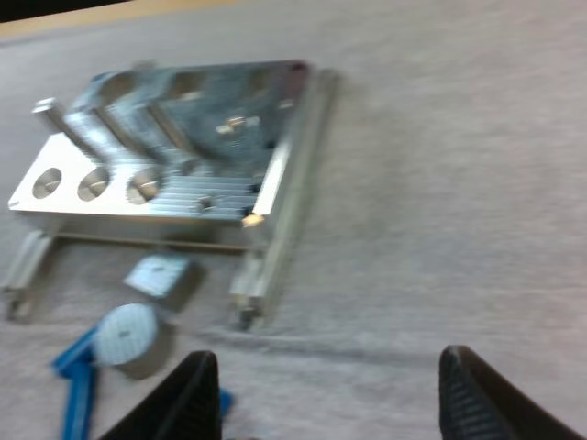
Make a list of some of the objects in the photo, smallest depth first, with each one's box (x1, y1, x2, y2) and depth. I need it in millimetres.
blue plastic part: [220, 389, 234, 418]; 380 mm
metal cylinder: [94, 303, 172, 379]; 408 mm
blue plastic part: [61, 362, 96, 440]; 418 mm
blue plastic part: [50, 326, 97, 379]; 431 mm
silver metal fixture: [9, 60, 336, 324]; 453 mm

